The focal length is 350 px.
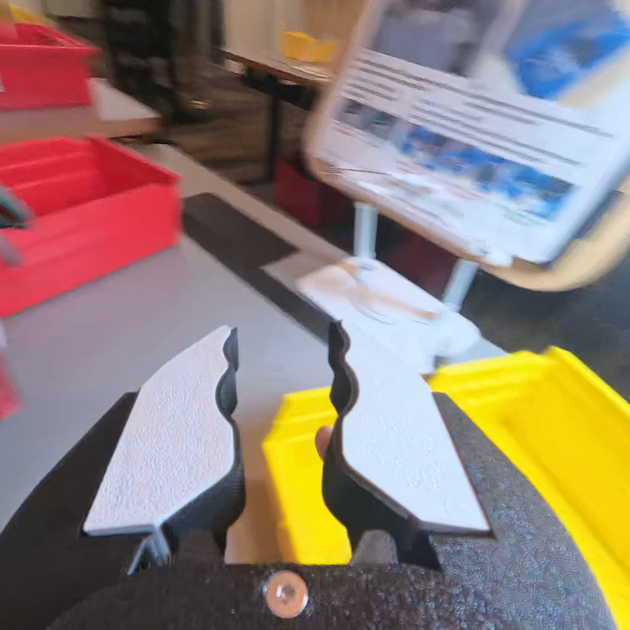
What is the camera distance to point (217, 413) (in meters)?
0.082

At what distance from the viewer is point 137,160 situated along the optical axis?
50.9 cm

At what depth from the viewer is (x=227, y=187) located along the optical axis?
73.5 centimetres

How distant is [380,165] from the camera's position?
0.406m

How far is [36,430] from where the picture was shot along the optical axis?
0.281 m

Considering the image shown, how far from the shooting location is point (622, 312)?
1.877 metres

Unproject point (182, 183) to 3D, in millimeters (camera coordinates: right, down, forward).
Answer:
(-274, -259, 715)

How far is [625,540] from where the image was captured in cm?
29.6

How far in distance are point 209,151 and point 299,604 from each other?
3.293 meters

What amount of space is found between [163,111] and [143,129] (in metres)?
3.089

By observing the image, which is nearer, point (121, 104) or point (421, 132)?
point (421, 132)

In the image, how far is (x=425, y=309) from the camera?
527mm

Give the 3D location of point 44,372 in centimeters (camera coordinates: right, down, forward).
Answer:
(-27.9, 6.0, 32.7)

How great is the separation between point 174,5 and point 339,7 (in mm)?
2096

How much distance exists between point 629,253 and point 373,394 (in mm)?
1947

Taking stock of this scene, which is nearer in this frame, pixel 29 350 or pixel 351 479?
pixel 351 479

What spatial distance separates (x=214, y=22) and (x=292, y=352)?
645.2 centimetres

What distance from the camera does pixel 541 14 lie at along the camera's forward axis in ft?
1.079

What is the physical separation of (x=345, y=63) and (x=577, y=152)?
0.258 metres

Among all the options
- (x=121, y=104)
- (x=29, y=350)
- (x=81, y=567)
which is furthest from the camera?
(x=121, y=104)

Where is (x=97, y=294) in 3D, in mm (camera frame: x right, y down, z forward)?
(-283, -24, 428)

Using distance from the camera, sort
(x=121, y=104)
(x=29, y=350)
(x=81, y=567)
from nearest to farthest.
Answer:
(x=81, y=567) < (x=29, y=350) < (x=121, y=104)
